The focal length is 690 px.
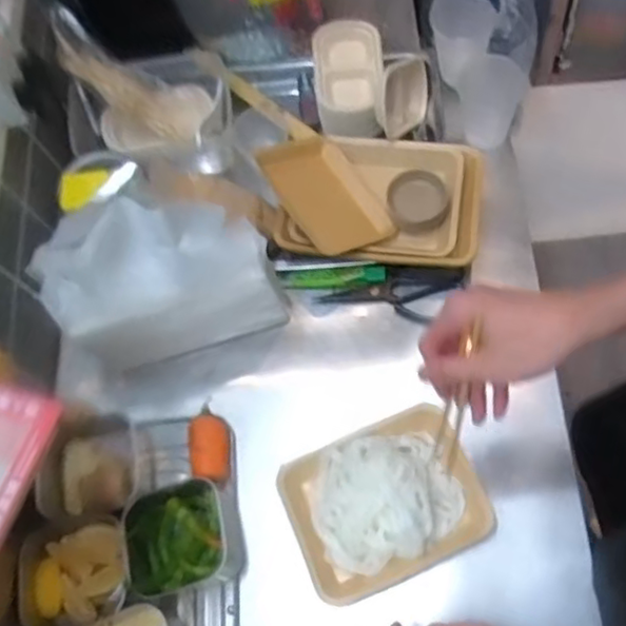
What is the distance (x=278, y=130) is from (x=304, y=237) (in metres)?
0.233

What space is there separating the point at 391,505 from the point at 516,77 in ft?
1.903

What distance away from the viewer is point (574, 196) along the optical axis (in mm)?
1794

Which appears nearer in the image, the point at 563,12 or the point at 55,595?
the point at 55,595

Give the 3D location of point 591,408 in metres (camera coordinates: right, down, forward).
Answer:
(0.412, 0.141, 0.964)

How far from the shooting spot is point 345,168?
3.002 feet

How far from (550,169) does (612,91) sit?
370 millimetres

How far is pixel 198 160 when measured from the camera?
3.232 feet

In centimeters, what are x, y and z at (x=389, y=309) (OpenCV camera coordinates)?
(9.7, -0.3, 84.6)

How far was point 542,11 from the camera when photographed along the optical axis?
1.773m

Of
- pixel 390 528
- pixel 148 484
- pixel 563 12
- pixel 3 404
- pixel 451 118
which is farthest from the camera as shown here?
pixel 563 12

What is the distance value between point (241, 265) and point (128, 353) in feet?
0.569

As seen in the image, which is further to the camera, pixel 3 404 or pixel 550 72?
pixel 550 72

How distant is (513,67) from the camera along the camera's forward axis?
895 mm

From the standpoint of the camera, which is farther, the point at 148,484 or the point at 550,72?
the point at 550,72

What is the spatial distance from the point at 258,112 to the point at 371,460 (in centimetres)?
52.4

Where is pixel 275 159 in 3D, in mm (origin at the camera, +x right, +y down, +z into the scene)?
(-42, -187, 874)

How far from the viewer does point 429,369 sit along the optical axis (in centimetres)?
56.0

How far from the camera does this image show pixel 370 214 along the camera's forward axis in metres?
0.877

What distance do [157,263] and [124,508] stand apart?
0.894ft

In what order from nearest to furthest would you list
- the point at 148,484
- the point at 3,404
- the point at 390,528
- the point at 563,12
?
1. the point at 3,404
2. the point at 390,528
3. the point at 148,484
4. the point at 563,12

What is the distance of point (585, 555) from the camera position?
2.283ft

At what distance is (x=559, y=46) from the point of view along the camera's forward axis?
1862 mm
